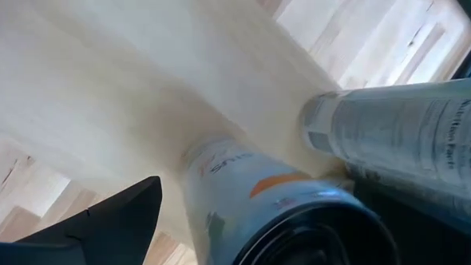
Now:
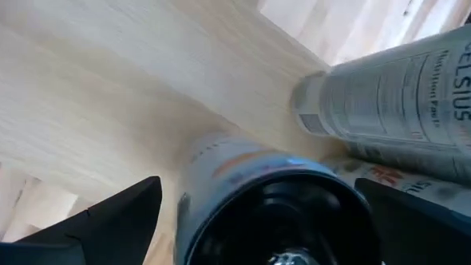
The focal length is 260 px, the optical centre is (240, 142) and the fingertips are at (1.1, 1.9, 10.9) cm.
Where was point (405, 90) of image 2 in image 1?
[424, 129]
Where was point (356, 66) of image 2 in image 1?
[373, 95]
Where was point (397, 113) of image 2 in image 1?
[413, 149]
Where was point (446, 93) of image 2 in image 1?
[465, 139]
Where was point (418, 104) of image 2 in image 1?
[435, 144]
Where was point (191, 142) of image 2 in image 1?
[196, 144]
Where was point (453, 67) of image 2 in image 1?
out of view
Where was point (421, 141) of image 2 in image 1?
[431, 178]
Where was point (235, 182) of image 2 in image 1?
[278, 208]
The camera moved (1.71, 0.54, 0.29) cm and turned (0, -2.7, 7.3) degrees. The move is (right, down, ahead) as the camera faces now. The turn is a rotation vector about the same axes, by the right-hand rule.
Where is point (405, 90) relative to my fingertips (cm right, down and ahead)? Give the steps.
In image 1: (424, 129)
Lens distortion: small
Without the rotation = (424, 129) rotated by (0, 2.7, -7.3) degrees = (440, 104)
Disparity in x = 440 - 405 = 35 px
Pixels from centre = 440 - 240 = 200 px
Depth = (focal length × move right - pixels from centre × move ahead) / disparity = (260 × 1.71 - 200 × 0.29) / 35 = (444.6 - 58) / 35 = 386.6 / 35 = 11.0 cm
Right of the camera ≈ 7.1 cm
Down from the camera ≈ -2.3 cm
From the fingertips = (right, down, depth) - fingertips = (7.1, -2.3, 11.0) - (1.1, 1.9, 10.9) = (6.0, -4.2, 0.1) cm
Is that point where the fingertips would close? no
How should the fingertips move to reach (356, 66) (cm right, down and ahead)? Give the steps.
In image 1: (373, 95)
Lens distortion: small
Without the rotation = (373, 95) rotated by (0, 2.7, -7.3) degrees = (382, 76)
Disparity in x = 382 - 356 = 26 px
Pixels from centre = 382 - 240 = 142 px
Depth = (focal length × move right - pixels from centre × move ahead) / disparity = (260 × 1.71 - 142 × 0.29) / 26 = (444.6 - 41.18) / 26 = 403.42 / 26 = 15.5 cm
Right of the camera = (x - centre x) × depth / focal length = (356 - 240) × 15.5 / 260 = 6.9 cm
Down from the camera = (y - centre y) × depth / focal length = (66 - 142) × 15.5 / 260 = -4.5 cm
From the fingertips = (right, down, depth) - fingertips = (6.9, -4.5, 15.5) - (1.1, 1.9, 10.9) = (5.8, -6.4, 4.6) cm
Is that point where the fingertips would close? no
